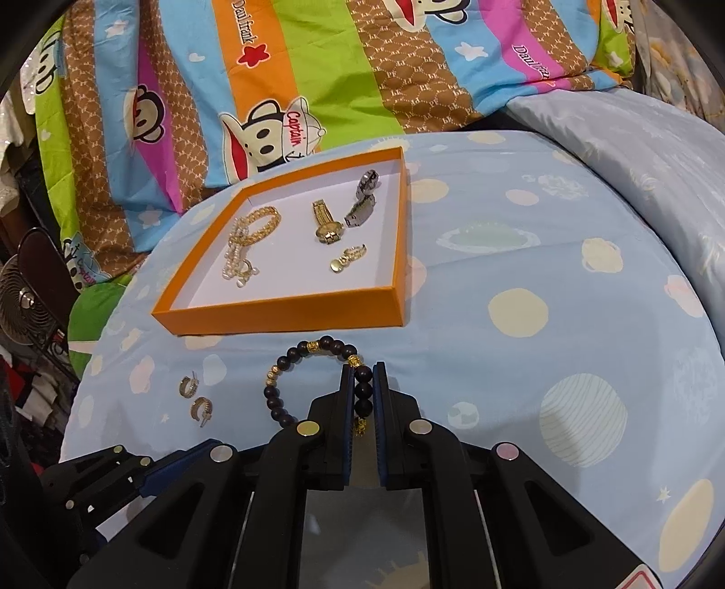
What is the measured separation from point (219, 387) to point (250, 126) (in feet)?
1.613

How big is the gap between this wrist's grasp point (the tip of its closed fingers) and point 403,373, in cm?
2.0

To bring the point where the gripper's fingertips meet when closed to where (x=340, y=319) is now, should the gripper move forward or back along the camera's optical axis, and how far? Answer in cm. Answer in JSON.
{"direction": "forward", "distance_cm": 2.7}

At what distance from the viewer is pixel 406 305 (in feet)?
0.540

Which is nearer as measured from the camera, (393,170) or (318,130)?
(393,170)

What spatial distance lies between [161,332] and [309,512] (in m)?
0.227

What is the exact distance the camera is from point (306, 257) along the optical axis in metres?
0.224

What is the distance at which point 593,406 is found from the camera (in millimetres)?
93

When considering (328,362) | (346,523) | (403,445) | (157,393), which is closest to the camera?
(403,445)

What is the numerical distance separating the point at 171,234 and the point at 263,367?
0.401 metres

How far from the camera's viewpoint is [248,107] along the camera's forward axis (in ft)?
1.363

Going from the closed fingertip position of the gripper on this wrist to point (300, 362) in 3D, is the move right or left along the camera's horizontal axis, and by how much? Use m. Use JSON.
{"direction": "left", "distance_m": 0.039}

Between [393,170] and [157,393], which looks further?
[393,170]

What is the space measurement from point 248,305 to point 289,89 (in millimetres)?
495

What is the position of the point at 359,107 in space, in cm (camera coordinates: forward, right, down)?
(42.8, -0.9, -36.7)

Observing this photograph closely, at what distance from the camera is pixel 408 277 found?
179 mm

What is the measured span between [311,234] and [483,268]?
152 millimetres

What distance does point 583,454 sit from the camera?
0.269 ft

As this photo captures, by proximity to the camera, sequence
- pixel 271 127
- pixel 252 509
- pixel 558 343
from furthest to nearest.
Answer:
pixel 271 127
pixel 558 343
pixel 252 509

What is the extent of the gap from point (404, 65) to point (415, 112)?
10.8 cm

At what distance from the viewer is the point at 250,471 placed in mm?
66

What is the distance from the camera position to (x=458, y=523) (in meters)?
0.044

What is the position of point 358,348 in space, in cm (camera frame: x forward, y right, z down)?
(15.5, -0.3, 2.4)

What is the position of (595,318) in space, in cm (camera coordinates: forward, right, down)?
(11.9, 13.0, 0.8)

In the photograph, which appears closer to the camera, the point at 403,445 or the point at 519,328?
the point at 403,445

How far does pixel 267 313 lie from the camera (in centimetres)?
16.1

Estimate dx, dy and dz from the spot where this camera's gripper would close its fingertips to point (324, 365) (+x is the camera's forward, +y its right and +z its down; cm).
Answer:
(2.4, -2.4, -0.3)
